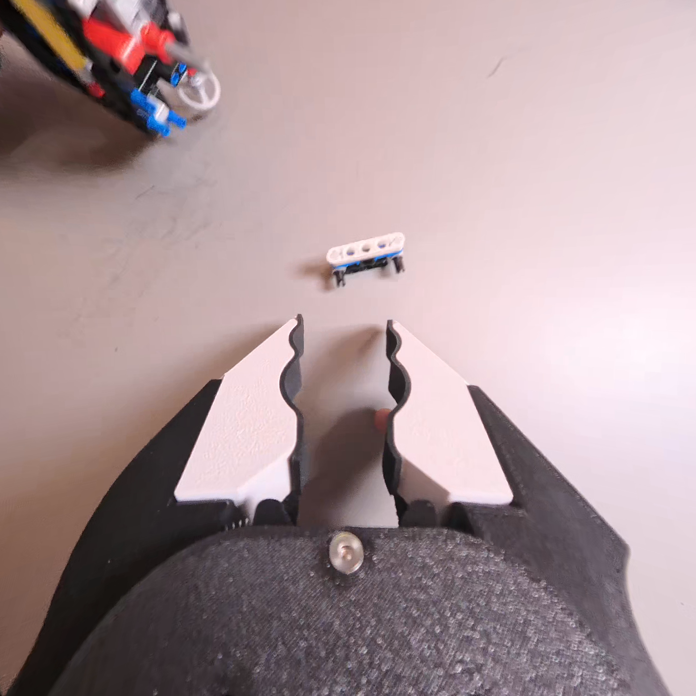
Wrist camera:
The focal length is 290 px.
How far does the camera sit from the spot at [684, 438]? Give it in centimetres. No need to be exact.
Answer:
14 cm
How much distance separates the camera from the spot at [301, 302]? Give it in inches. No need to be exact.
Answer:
7 in
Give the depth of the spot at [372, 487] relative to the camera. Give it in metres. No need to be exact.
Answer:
0.15 m
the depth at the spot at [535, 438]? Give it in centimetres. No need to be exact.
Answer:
15 cm
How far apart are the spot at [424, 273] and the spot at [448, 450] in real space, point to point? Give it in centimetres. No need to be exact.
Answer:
11 cm
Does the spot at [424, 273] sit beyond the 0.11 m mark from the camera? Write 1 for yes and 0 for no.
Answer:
1
